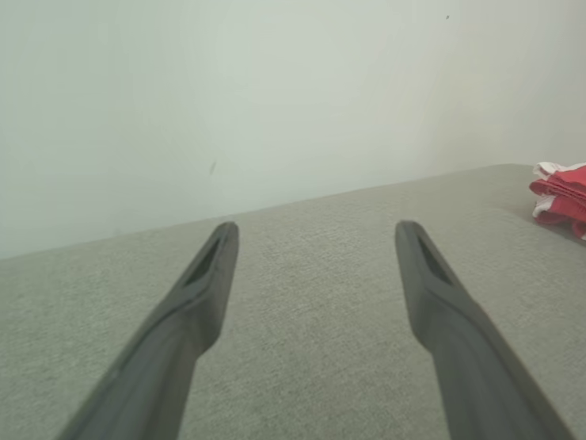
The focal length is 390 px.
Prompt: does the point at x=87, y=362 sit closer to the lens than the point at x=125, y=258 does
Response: yep

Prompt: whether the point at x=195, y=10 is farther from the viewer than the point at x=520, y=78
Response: nope

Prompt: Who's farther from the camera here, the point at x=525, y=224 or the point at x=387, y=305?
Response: the point at x=525, y=224

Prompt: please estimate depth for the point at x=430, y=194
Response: 43.5 cm

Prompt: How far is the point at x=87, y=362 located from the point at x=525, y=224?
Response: 38.2 cm

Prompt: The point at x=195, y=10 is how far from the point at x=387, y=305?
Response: 38.9 cm

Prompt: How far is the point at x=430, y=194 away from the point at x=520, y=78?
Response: 42.2 cm

